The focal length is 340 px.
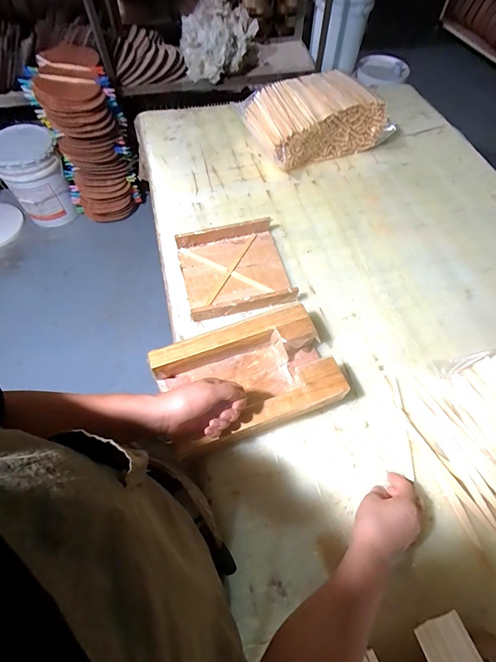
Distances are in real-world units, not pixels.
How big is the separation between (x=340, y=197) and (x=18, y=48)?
1435 mm

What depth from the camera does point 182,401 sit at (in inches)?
16.06

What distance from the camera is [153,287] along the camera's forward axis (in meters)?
1.776

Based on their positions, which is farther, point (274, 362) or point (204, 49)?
point (204, 49)

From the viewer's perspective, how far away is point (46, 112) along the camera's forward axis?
4.296ft

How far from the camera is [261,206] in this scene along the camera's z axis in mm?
770

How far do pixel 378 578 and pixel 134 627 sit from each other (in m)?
0.285

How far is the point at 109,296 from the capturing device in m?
1.738

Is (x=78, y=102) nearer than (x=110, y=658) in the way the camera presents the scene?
No

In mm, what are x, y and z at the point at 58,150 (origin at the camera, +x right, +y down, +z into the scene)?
(-833, -792, 1482)

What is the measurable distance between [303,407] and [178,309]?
0.306 m

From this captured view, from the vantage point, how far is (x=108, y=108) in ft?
4.464

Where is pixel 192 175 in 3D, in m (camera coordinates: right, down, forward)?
(-0.136, -0.379, 0.824)

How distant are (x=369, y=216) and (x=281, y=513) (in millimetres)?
636

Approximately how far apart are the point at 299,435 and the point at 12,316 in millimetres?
1711

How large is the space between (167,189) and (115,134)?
94.7 centimetres

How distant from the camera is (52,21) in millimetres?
1212

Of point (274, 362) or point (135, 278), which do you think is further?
point (135, 278)

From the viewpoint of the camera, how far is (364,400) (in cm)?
56.2

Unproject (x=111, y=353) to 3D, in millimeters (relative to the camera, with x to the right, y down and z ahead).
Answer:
(-666, 112, 1650)

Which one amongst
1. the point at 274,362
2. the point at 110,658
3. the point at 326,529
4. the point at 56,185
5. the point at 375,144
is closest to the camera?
the point at 110,658

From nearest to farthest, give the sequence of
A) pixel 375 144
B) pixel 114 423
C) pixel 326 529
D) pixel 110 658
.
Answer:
pixel 110 658 → pixel 114 423 → pixel 326 529 → pixel 375 144

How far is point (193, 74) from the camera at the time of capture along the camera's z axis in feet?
4.730
